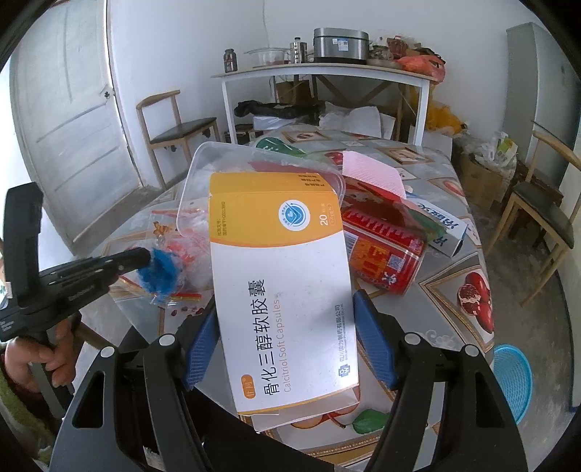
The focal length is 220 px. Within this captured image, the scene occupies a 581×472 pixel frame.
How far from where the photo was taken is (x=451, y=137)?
1.26m

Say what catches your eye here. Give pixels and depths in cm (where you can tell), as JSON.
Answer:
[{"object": "blue basket", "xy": [514, 381]}, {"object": "white carton", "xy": [454, 234], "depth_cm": 21.5}, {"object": "red can", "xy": [385, 254], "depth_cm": 18.0}, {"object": "pink sheet", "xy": [370, 174], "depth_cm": 26.2}]

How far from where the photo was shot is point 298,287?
0.10 metres

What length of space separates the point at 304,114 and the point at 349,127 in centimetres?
30.6

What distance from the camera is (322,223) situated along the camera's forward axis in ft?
0.38

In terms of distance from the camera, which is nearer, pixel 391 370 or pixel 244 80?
pixel 391 370

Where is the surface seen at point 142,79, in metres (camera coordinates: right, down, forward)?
(-1.016, -1.121, 0.996)

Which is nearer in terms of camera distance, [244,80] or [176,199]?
[176,199]

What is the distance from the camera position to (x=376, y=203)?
21.4 centimetres

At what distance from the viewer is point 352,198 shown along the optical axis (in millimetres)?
217

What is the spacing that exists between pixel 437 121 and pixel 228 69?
155.9 cm

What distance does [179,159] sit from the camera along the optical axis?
5.063 feet

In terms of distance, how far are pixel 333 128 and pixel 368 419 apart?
57.09 inches

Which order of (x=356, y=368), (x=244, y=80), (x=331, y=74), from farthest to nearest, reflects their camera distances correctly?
(x=244, y=80)
(x=331, y=74)
(x=356, y=368)

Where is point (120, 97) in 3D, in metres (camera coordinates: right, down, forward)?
(-1.222, -1.046, 1.027)

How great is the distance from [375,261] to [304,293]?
0.10 meters

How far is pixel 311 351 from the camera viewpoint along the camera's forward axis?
102mm

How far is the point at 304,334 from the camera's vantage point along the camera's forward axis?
0.10 metres
